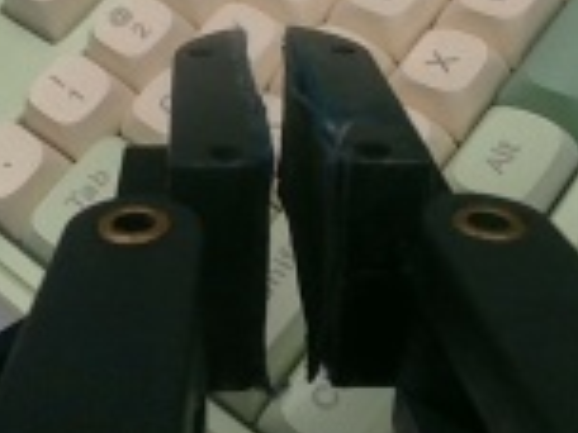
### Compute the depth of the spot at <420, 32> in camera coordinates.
Its depth is about 15.9 centimeters.

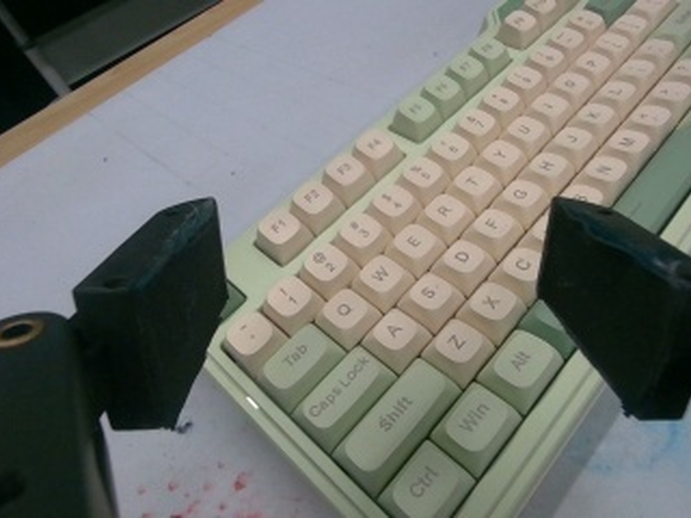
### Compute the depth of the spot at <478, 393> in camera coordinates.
Its depth is about 13.9 centimeters.

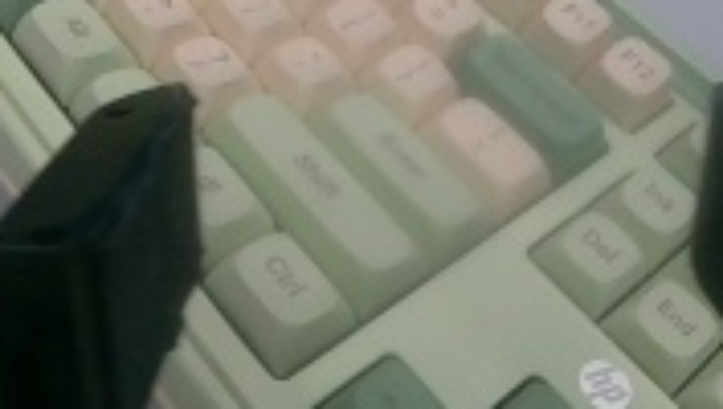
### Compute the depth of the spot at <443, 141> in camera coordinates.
Its depth is about 18.6 centimeters.

